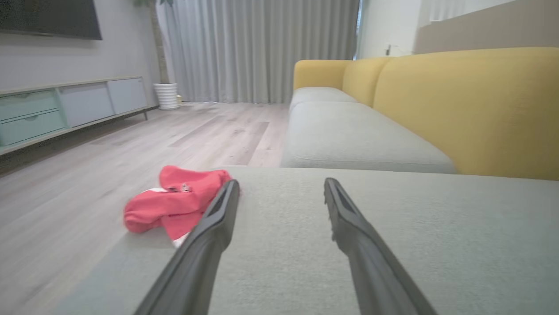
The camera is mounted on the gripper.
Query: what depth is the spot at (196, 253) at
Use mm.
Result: Around 65 millimetres
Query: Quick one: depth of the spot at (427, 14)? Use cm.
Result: Around 155.6 centimetres
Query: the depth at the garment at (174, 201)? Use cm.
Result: Around 30.9 centimetres
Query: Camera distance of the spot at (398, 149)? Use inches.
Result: Around 28.2 inches
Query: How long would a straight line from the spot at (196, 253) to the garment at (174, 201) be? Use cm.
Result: Around 27.7 centimetres
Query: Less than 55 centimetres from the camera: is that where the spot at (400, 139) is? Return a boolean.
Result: False
